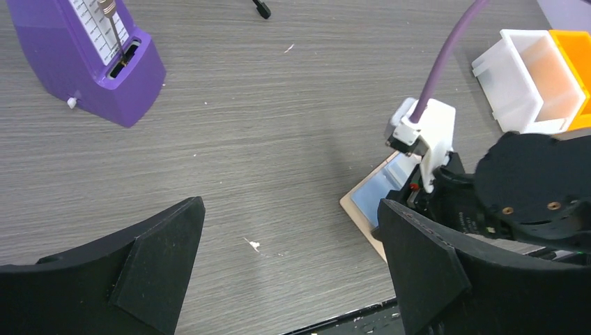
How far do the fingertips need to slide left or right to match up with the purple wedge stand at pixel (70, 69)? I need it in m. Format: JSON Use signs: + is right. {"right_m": -0.209}
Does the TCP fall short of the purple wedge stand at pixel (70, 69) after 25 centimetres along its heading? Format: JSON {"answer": false}
